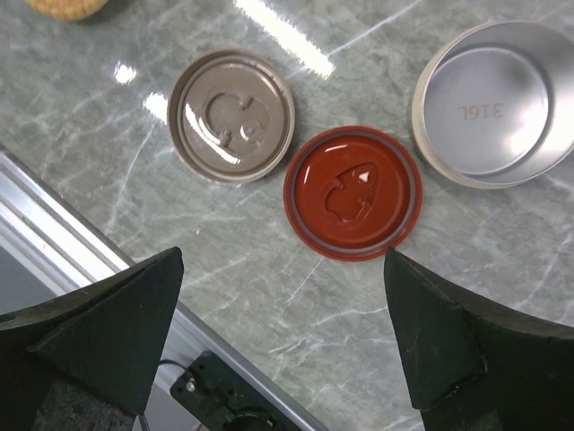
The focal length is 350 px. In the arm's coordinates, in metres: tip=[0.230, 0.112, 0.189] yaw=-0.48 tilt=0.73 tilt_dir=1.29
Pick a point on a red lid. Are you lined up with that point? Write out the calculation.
Red lid: pixel (352, 190)
Going straight down, the gripper lands at: (323, 202)
Offset right in the picture ≈ 0.025 m
Offset up in the picture ≈ 0.011 m
Picture right, in the arm's axes = (cos(yaw), sin(yaw)) = (cos(-0.48), sin(-0.48)) = (0.887, -0.462)
Picture up, in the arm's axes = (-sin(yaw), cos(yaw)) = (0.462, 0.887)
Move = offset right × picture right + offset up × picture up = 0.025 × (0.887, -0.462) + 0.011 × (0.462, 0.887) = (0.027, -0.002) m
Goal = tip + move = (0.230, 0.112) + (0.027, -0.002) = (0.257, 0.110) m
Distance to move = √(0.027² + (-0.002)²) = 0.027 m
Lined up (within 0.02 m)? 0.027 ≥ 0.02, so no
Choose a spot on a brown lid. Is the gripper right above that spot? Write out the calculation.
Brown lid: pixel (231, 116)
Going straight down, the gripper lands at: (323, 202)
Offset right in the picture ≈ -0.084 m
Offset up in the picture ≈ 0.077 m
Picture right, in the arm's axes = (cos(yaw), sin(yaw)) = (cos(-0.48), sin(-0.48)) = (0.887, -0.462)
Picture up, in the arm's axes = (-sin(yaw), cos(yaw)) = (0.462, 0.887)
Move = offset right × picture right + offset up × picture up = -0.084 × (0.887, -0.462) + 0.077 × (0.462, 0.887) = (-0.039, 0.107) m
Goal = tip + move = (0.230, 0.112) + (-0.039, 0.107) = (0.191, 0.219) m
Distance to move = √((-0.039)² + 0.107²) = 0.114 m
Lined up (within 0.02 m)? 0.114 ≥ 0.02, so no
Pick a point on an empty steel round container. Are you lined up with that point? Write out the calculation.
Empty steel round container: pixel (498, 102)
Going straight down, the gripper lands at: (323, 202)
Offset right in the picture ≈ 0.139 m
Offset up in the picture ≈ 0.084 m
Picture right, in the arm's axes = (cos(yaw), sin(yaw)) = (cos(-0.48), sin(-0.48)) = (0.887, -0.462)
Picture up, in the arm's axes = (-sin(yaw), cos(yaw)) = (0.462, 0.887)
Move = offset right × picture right + offset up × picture up = 0.139 × (0.887, -0.462) + 0.084 × (0.462, 0.887) = (0.162, 0.010) m
Goal = tip + move = (0.230, 0.112) + (0.162, 0.010) = (0.392, 0.122) m
Distance to move = √(0.162² + 0.010²) = 0.162 m
Lined up (within 0.02 m)? 0.162 ≥ 0.02, so no
